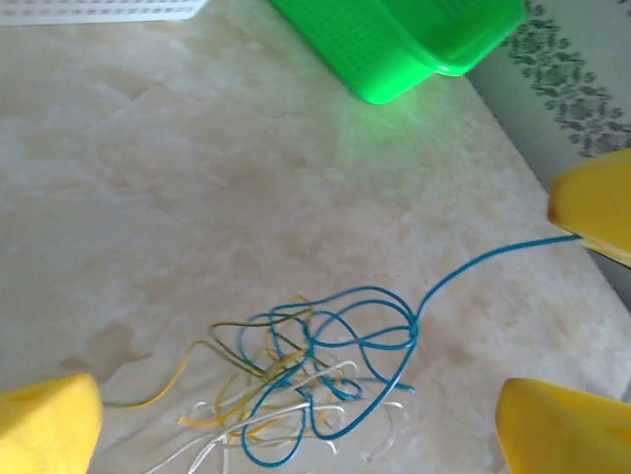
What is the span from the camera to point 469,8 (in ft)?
2.072

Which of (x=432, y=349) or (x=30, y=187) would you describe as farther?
(x=432, y=349)

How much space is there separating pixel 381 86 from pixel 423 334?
240 mm

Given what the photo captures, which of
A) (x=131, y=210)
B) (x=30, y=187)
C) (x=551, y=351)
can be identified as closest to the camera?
(x=30, y=187)

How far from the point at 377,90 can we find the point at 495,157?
0.221 meters

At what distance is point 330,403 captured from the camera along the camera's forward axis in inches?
11.29

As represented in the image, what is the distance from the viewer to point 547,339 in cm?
45.3

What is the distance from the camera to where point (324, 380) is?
0.292m

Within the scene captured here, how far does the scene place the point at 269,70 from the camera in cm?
40.5

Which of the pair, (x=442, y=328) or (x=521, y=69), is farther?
(x=521, y=69)

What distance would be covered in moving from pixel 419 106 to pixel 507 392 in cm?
47.8

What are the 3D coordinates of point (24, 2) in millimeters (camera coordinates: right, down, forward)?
(-188, -151, 270)

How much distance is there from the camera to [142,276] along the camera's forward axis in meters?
0.256

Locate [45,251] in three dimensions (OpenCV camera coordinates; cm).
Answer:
(-15.0, 0.8, 23.3)

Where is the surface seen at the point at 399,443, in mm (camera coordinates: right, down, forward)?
(58, 143, 302)

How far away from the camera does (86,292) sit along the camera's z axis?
23.5 cm

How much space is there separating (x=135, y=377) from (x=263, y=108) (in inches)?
9.61

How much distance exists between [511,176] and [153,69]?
45.2 cm

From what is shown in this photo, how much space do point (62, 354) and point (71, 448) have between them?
0.159 meters

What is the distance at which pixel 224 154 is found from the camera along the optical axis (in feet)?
1.087

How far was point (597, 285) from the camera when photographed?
56.5cm

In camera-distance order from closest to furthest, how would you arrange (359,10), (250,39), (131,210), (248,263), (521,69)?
(131,210), (248,263), (359,10), (250,39), (521,69)

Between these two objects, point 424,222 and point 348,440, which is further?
point 424,222
